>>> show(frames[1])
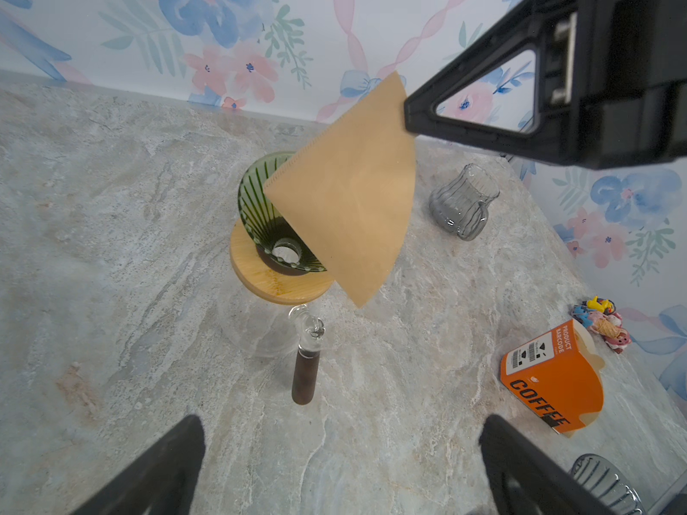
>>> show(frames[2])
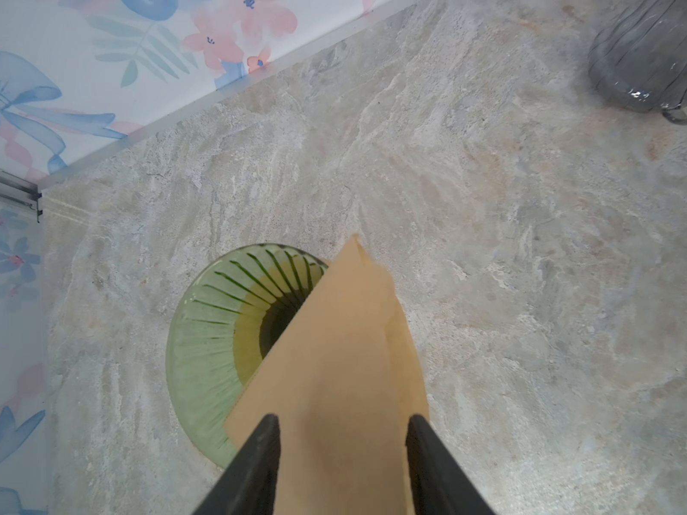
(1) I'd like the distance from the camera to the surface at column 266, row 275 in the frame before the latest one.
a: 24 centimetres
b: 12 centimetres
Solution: a: 24 centimetres
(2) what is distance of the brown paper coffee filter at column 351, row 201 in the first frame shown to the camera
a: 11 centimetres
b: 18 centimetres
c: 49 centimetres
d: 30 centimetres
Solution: b: 18 centimetres
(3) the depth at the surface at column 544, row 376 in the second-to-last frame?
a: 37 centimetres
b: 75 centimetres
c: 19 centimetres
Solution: a: 37 centimetres
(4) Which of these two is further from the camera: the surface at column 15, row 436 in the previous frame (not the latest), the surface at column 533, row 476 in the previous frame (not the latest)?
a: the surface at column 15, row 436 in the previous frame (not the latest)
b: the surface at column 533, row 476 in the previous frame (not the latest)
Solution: a: the surface at column 15, row 436 in the previous frame (not the latest)
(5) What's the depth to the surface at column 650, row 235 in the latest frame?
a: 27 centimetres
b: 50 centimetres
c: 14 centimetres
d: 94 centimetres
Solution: a: 27 centimetres
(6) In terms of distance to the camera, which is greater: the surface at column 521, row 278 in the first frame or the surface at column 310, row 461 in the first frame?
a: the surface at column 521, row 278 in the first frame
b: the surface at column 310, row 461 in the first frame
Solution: a: the surface at column 521, row 278 in the first frame
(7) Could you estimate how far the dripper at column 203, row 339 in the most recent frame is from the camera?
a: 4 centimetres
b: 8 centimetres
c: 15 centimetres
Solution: c: 15 centimetres
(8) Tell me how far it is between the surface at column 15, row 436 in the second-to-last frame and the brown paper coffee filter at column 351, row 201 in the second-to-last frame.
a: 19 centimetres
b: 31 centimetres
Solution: b: 31 centimetres
